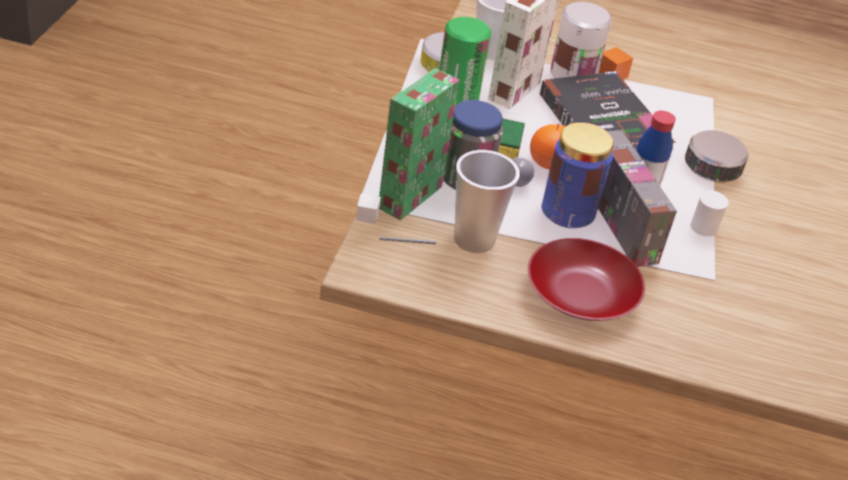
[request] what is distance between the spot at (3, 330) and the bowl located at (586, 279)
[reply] Approx. 1.23 meters.
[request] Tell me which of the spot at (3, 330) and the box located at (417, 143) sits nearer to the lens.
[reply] The box located at (417, 143).
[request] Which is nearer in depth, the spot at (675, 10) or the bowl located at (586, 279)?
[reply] The bowl located at (586, 279).
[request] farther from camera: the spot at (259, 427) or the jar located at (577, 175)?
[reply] The spot at (259, 427).
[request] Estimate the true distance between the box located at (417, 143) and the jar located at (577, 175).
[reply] Approx. 0.21 meters.
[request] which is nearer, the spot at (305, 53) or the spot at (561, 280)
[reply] The spot at (561, 280).
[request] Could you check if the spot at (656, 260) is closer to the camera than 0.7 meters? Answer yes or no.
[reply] No.
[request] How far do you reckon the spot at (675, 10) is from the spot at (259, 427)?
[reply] Approx. 1.04 meters.
